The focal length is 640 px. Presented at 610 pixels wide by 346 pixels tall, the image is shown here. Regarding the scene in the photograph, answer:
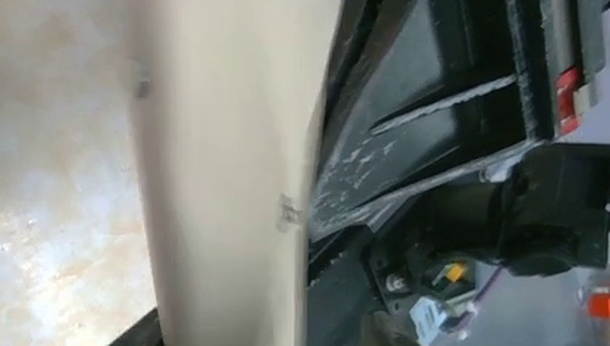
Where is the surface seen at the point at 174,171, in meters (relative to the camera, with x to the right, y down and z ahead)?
(-0.023, 0.000, 0.112)

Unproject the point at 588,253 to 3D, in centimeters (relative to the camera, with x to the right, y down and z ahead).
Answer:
(18.9, 5.5, 43.1)

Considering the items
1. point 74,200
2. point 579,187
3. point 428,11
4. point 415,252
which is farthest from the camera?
point 415,252

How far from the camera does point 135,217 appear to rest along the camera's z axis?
0.33 m

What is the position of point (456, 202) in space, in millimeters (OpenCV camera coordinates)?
(117, 24, 504)

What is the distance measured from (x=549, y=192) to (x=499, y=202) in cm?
4.6

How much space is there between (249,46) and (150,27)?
17 mm

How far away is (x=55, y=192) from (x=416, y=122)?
0.18 m

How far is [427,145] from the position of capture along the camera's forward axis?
20.8 cm

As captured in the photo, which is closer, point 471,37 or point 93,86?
point 471,37

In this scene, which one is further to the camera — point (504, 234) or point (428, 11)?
point (504, 234)

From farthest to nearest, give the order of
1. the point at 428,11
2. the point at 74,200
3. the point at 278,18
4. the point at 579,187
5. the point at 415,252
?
the point at 415,252, the point at 579,187, the point at 74,200, the point at 428,11, the point at 278,18

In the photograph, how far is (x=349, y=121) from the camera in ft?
0.62

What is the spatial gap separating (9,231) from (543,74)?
0.23 m

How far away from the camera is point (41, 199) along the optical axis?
294mm

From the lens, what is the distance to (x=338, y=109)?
0.19 m

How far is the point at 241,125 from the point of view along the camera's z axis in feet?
0.37

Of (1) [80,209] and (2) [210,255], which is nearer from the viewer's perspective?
(2) [210,255]

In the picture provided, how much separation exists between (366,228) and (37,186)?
0.26m

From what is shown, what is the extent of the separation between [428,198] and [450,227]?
31 millimetres

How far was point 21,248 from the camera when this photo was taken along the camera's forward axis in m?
0.28

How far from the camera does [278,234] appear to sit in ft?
0.39

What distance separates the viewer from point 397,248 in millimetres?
494
